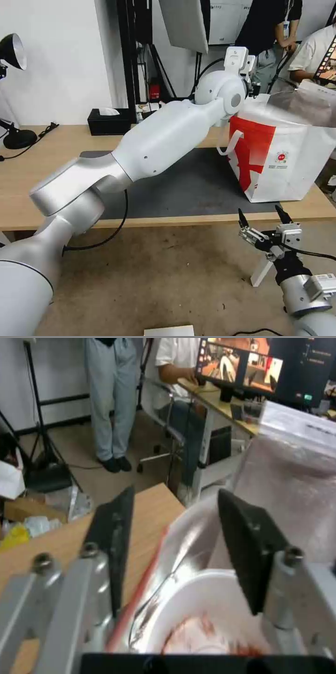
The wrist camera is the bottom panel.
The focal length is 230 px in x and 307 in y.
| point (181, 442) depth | 177 cm |
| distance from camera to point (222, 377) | 119 cm |
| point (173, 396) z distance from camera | 172 cm |
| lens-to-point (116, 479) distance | 212 cm |
